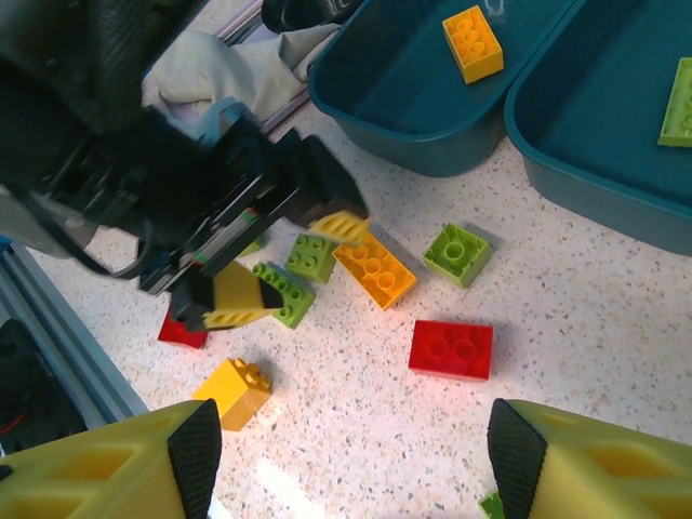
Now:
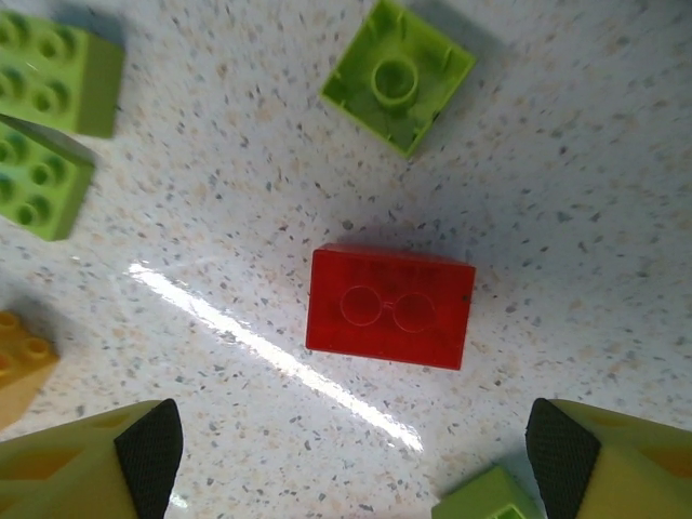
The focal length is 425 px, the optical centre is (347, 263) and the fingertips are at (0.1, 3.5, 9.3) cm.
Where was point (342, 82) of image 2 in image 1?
[432, 252]
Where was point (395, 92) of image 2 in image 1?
[454, 255]
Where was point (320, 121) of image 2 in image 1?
[424, 275]
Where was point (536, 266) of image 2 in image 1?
[537, 342]
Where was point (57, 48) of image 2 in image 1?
[319, 244]
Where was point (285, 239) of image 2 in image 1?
[402, 329]
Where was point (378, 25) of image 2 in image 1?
[448, 232]
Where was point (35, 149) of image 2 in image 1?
[295, 285]
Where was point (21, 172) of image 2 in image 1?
[286, 294]
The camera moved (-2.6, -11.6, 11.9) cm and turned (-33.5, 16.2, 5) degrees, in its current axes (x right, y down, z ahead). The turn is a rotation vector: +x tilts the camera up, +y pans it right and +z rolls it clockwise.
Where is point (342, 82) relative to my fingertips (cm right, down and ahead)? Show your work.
Same point in image 1: (432, 252)
Lens distortion: small
Corrected for the turn = (432, 252) rotated by (33.5, -16.2, -5) degrees = (298, -37)
Shift in y = -37 - 82 = -119 px
Pixels from centre = -37 - 263 = -300 px
Depth = (focal length * move down - pixels from centre * move ahead) / shift = (425 * (-11.6) - (-300) * 11.9) / (-119) = (-4930 - (-3570)) / (-119) = -1360 / (-119) = 11.4 cm
Right of the camera = (x - centre x) * depth / focal length = (342 - 347) * 11.4 / 425 = -0.1 cm
Down from the camera = (y - centre y) * depth / focal length = (82 - 263) * 11.4 / 425 = -4.9 cm
From the fingertips = (right, down, depth) - fingertips = (-0.1, -4.9, 11.4) - (0.1, 3.5, 9.3) = (-0.2, -8.4, 2.1) cm
Between the fingers? no
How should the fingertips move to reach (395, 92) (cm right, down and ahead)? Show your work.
Same point in image 1: (454, 255)
Lens distortion: small
Corrected for the turn = (454, 255) rotated by (33.5, -16.2, -5) degrees = (324, -32)
Shift in y = -32 - 92 = -124 px
Pixels from centre = -32 - 263 = -295 px
Depth = (focal length * move down - pixels from centre * move ahead) / shift = (425 * (-11.6) - (-295) * 11.9) / (-124) = (-4930 - (-3510.5)) / (-124) = -1419.5 / (-124) = 11.4 cm
Right of the camera = (x - centre x) * depth / focal length = (395 - 347) * 11.4 / 425 = 1.3 cm
Down from the camera = (y - centre y) * depth / focal length = (92 - 263) * 11.4 / 425 = -4.6 cm
From the fingertips = (right, down, depth) - fingertips = (1.3, -4.6, 11.4) - (0.1, 3.5, 9.3) = (1.2, -8.1, 2.1) cm
Between the fingers? no
